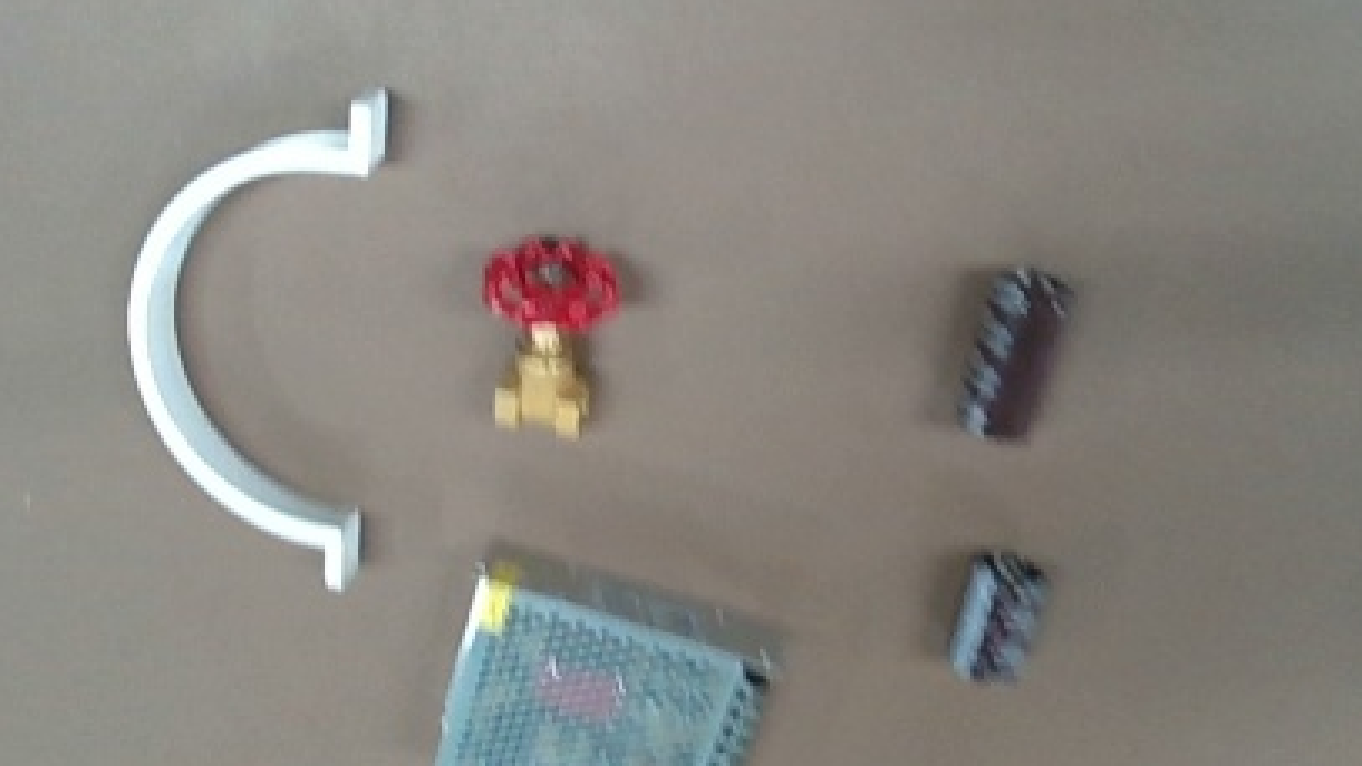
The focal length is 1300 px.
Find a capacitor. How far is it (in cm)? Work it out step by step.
Position in the image: (1025, 302)
Opposite edges: (991, 435), (1037, 271)
Size in pixels = sqrt((1037 - 991)^2 + (435 - 271)^2) = 170 px
Physical size: about 6.5 cm
Distance = focal length * physical size / size in pixels = 1300 * 6.5 / 170 = 49.7 cm
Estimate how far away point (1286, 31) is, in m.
0.469
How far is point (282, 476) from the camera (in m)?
0.546
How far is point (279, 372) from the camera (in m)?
0.531
